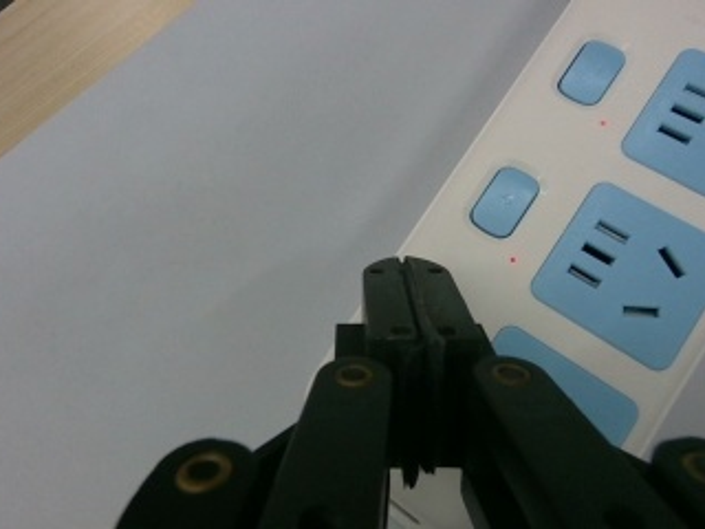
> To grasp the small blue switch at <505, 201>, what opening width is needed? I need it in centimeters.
1.1 cm
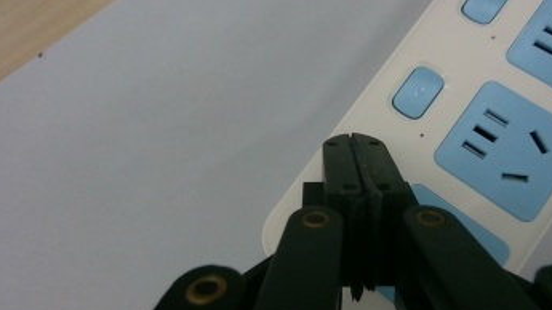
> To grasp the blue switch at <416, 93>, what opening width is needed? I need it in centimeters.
1.1 cm
